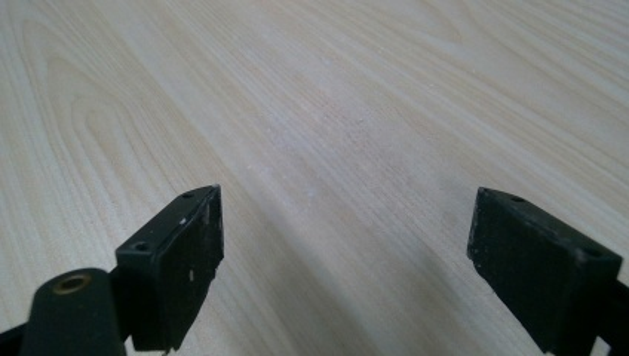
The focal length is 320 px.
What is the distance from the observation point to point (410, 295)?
0.388 feet

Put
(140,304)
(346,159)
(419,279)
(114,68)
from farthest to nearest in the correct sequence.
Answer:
(114,68)
(346,159)
(419,279)
(140,304)

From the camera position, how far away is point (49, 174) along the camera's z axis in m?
0.15

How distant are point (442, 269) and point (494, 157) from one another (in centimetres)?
5.5

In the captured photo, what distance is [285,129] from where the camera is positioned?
0.494ft

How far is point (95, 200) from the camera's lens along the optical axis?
0.464 feet

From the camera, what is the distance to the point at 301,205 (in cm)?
13.5

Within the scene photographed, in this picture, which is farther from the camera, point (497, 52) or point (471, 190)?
point (497, 52)

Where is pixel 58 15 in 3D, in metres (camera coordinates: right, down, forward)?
(-0.155, -0.098, 0.194)

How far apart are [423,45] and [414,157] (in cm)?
6.7

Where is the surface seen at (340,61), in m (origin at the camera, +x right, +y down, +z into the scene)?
(0.014, -0.060, 0.166)

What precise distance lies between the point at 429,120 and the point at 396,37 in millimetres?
54

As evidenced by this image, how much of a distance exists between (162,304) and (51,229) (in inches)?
4.41

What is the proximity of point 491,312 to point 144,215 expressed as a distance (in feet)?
0.46

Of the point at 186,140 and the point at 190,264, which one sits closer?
the point at 190,264

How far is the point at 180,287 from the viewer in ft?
0.23

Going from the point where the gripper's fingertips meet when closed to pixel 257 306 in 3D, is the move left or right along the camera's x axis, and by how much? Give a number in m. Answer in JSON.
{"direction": "left", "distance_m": 0.030}

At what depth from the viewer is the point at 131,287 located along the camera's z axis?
61mm

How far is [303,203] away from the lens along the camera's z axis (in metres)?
0.14

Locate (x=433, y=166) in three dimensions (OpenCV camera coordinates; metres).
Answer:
(0.052, -0.005, 0.139)

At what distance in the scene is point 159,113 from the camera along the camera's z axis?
15.9cm

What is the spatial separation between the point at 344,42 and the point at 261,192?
0.09 m

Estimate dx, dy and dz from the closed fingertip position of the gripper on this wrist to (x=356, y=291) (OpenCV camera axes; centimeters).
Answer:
(0.7, 3.6, 0.7)

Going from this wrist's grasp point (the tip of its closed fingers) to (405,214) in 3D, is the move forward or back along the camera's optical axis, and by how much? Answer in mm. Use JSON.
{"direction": "forward", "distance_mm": 18}

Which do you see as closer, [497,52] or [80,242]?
[80,242]

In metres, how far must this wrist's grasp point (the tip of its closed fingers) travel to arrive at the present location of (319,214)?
0.02

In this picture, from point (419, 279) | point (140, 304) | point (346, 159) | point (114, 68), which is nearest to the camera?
point (140, 304)
